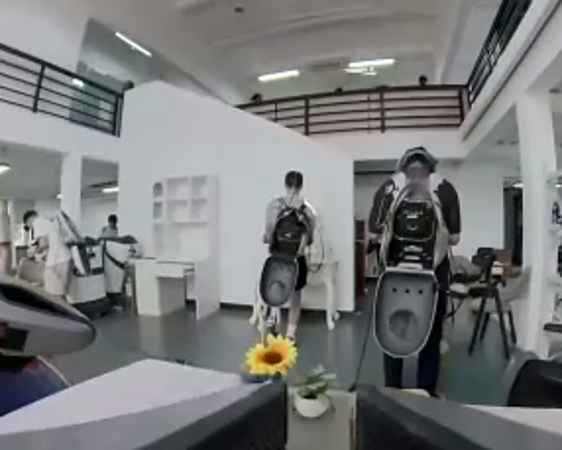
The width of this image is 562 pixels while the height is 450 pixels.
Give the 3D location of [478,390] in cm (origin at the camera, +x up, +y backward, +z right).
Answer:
(-109.6, -153.6, 128.2)

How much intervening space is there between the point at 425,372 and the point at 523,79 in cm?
252.8

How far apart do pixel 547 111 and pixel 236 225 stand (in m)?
3.551

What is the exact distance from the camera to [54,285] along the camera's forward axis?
3344 millimetres

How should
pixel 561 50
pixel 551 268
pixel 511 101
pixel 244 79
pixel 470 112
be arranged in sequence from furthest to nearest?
pixel 244 79 > pixel 470 112 > pixel 511 101 > pixel 551 268 > pixel 561 50

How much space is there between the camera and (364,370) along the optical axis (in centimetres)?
208.7

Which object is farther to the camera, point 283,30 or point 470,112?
point 283,30

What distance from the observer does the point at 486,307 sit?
81.24 inches

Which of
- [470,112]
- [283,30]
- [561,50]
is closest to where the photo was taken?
[561,50]

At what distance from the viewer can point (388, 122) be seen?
4541 millimetres

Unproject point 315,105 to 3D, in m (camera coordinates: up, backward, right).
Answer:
(2.090, -4.976, 0.564)

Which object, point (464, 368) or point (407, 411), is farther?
point (464, 368)

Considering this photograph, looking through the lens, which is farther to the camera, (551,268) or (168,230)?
(168,230)

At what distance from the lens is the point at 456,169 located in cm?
438.9

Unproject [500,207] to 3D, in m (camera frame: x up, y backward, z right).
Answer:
(0.336, -4.171, 3.628)

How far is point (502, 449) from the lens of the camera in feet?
0.153

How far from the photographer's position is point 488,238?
4.203m

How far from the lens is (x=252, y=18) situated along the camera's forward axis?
533.4 centimetres

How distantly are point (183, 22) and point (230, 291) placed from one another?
5.594m

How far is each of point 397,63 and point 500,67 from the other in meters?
3.250

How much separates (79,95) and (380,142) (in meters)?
4.937

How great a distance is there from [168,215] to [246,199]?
1.218m

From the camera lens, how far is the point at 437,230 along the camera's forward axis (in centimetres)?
134.1
